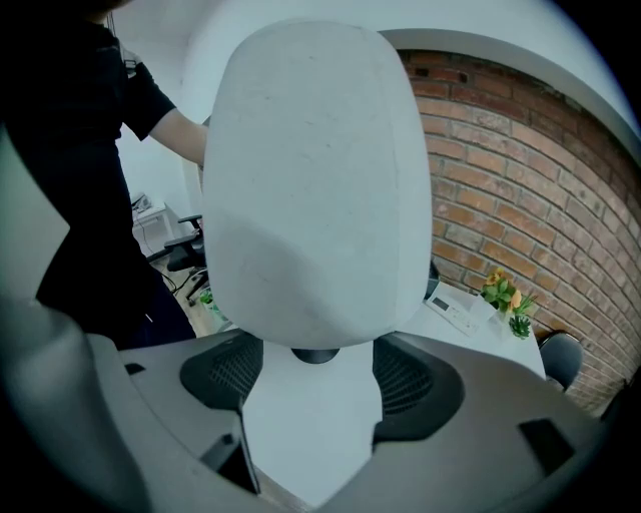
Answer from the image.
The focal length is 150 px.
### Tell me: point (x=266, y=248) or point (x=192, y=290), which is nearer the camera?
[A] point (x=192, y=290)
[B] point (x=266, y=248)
[B]

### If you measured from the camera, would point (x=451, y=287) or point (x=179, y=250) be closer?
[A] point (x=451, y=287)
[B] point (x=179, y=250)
[A]

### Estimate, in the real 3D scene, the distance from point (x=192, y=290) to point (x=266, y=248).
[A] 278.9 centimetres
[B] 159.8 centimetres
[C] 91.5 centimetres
[B]

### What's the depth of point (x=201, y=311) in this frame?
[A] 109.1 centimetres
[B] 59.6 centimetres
[A]

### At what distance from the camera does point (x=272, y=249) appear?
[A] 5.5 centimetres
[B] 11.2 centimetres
[A]

